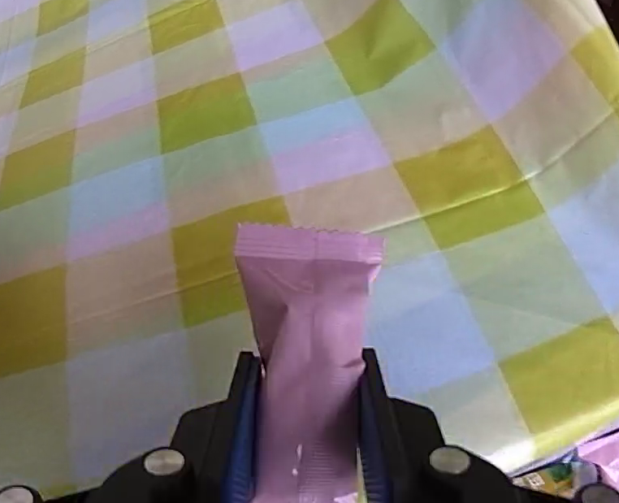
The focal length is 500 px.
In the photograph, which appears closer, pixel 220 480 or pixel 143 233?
pixel 220 480

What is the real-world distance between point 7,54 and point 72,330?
327 millimetres

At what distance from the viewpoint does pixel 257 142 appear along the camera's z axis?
26.4 centimetres

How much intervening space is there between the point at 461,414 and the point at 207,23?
12.22 inches

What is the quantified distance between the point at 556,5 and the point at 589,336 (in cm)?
15.3

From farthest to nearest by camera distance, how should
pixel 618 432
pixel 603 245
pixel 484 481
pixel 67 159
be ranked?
pixel 67 159 > pixel 618 432 > pixel 603 245 > pixel 484 481

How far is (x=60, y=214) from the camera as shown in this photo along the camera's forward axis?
25.3 centimetres

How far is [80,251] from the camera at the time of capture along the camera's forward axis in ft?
0.772

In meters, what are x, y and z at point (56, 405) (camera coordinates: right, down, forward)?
(-0.108, 0.066, 0.188)

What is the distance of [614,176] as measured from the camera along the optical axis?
0.195 m

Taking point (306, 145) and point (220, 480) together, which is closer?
point (220, 480)

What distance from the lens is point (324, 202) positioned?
23.5 cm

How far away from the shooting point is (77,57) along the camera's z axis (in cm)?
35.2

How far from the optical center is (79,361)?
0.200 metres

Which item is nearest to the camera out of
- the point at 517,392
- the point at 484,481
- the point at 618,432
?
the point at 484,481

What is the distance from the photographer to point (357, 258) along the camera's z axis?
0.414 feet

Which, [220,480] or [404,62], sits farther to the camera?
[404,62]

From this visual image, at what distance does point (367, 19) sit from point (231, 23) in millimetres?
103

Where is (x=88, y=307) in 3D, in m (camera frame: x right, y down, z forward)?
(-0.102, 0.026, 0.215)

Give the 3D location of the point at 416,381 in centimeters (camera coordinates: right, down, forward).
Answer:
(4.0, 4.9, 18.0)

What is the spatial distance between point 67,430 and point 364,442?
5.58 inches

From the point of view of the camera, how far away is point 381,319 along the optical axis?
19.7 cm
